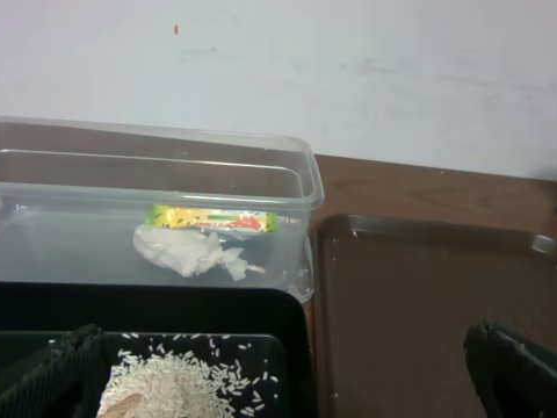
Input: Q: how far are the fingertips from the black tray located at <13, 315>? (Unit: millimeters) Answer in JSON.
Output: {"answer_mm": 269}
